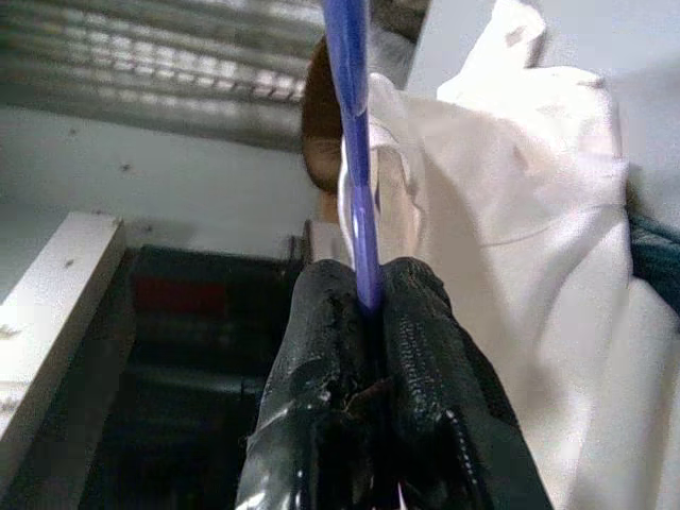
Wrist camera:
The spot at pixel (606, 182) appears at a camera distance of 23.5 cm.
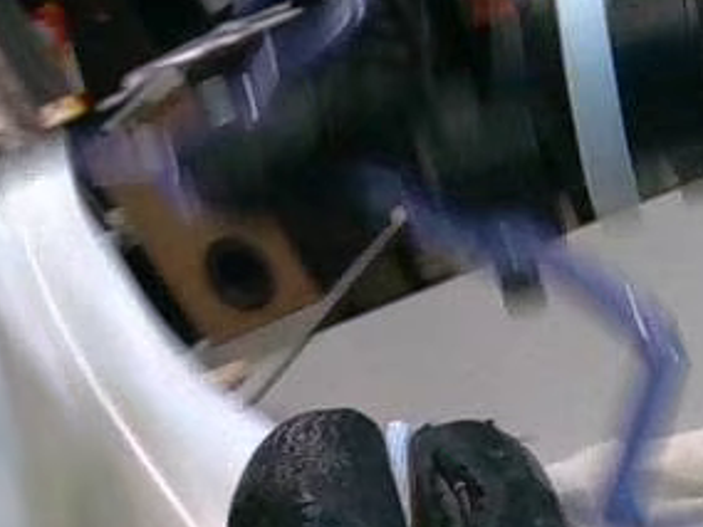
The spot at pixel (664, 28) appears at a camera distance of 24.3 cm.
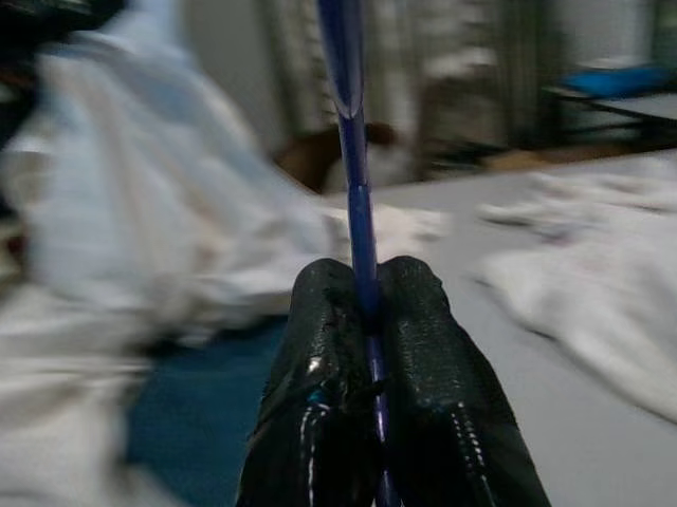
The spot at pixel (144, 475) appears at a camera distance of 24.3 cm.
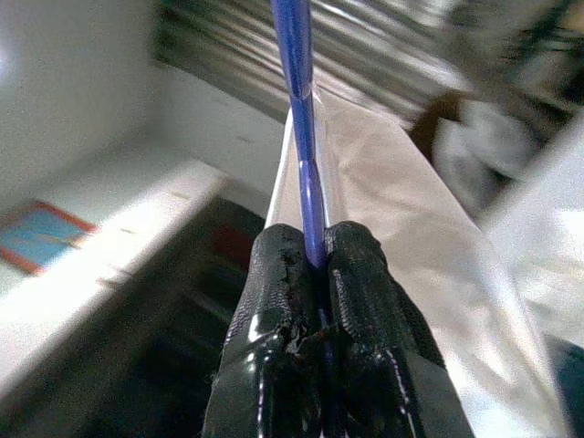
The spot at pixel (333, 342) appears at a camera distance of 6.4 cm.
